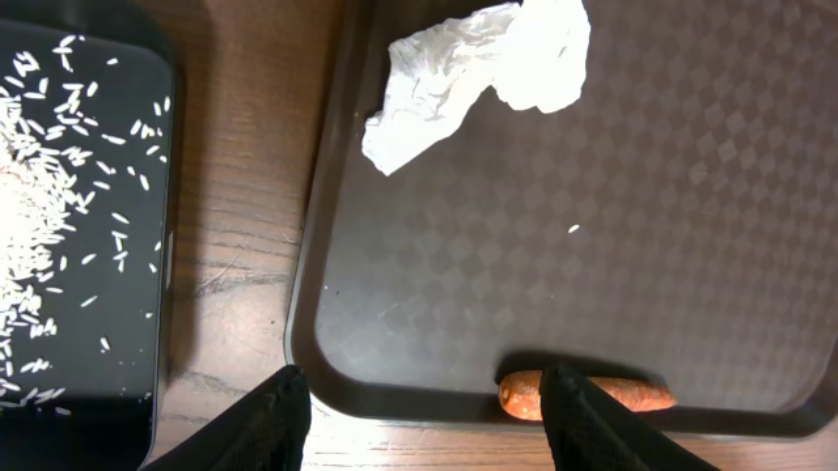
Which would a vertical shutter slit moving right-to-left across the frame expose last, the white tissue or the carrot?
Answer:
the white tissue
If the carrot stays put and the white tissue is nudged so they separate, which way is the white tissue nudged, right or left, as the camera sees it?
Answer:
left
